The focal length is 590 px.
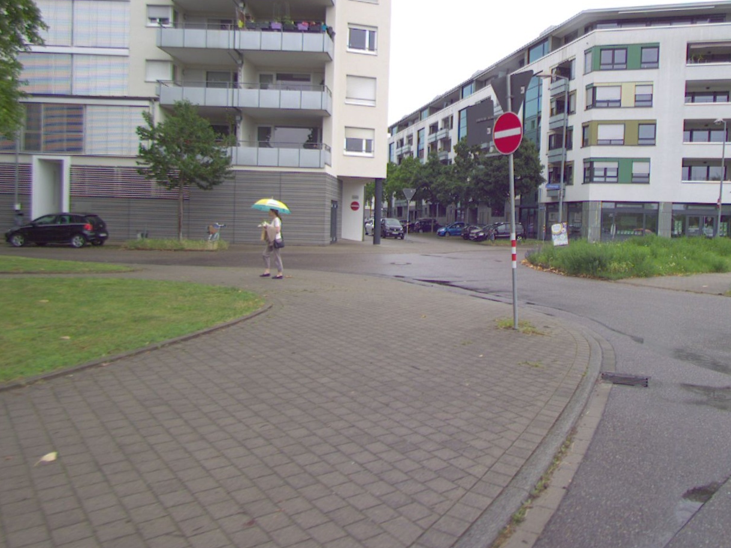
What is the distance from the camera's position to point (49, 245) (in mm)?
28123

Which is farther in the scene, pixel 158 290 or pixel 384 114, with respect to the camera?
pixel 384 114

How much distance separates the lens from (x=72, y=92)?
32236 mm

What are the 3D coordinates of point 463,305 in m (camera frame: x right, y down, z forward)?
(1.77, 0.55, 10.61)

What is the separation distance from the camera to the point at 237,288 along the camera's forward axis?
11.3 m

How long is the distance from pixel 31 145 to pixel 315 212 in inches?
571

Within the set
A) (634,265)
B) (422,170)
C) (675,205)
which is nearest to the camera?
(634,265)

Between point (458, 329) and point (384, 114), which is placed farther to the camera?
point (384, 114)

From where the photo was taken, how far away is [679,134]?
1626 inches

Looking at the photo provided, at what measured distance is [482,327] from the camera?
27.6ft

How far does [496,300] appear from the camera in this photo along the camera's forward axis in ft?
38.2

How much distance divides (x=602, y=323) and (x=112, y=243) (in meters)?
25.5

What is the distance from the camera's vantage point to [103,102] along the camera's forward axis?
30506 millimetres

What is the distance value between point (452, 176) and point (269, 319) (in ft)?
163

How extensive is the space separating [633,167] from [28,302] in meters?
42.8

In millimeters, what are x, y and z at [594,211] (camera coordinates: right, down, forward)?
(17603, -4615, 44016)

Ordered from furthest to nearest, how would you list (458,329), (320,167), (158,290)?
(320,167), (158,290), (458,329)

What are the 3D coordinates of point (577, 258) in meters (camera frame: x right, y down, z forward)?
(6.51, -0.44, 17.61)

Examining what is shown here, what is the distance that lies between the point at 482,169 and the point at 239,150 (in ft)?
72.2

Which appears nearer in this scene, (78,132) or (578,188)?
(78,132)

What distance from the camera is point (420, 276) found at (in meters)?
16.8

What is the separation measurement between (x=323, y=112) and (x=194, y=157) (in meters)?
6.55

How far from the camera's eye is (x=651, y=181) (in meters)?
43.4
